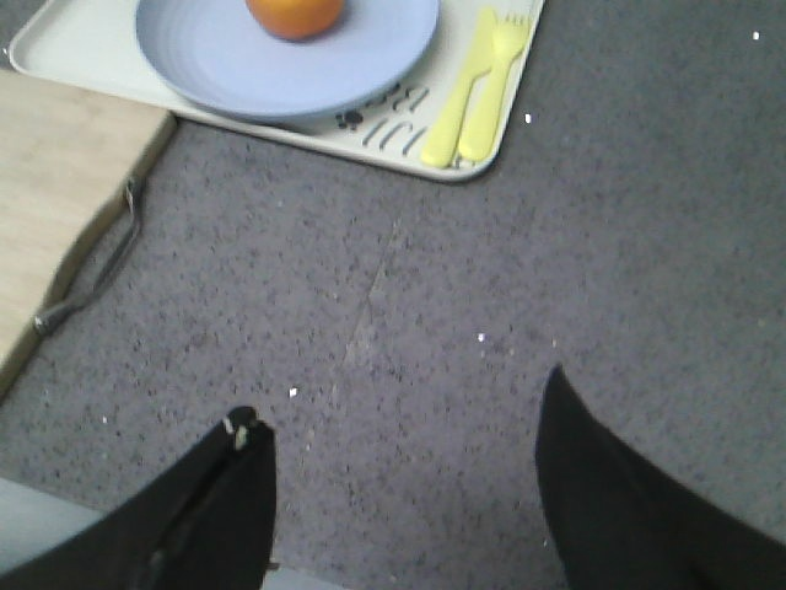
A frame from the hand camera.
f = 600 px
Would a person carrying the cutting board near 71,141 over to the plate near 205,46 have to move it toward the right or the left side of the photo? Right.
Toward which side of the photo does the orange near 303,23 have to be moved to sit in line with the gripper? Right.
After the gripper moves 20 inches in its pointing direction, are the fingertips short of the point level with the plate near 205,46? No.
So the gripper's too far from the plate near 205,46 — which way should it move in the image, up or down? Up.
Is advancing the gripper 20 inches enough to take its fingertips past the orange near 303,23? Yes.
